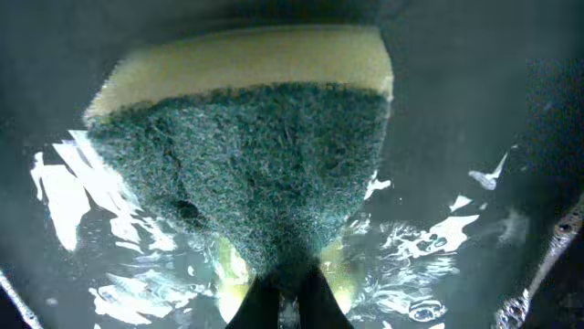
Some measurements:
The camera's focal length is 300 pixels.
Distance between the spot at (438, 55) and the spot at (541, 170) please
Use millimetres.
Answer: 48 millimetres
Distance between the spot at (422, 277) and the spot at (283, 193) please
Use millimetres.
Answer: 68 millimetres
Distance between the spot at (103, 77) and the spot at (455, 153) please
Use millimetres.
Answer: 94 millimetres
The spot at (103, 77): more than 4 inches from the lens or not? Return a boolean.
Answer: False
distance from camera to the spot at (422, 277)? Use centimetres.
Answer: 10.5 centimetres
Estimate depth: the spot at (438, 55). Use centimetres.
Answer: 6.8 centimetres
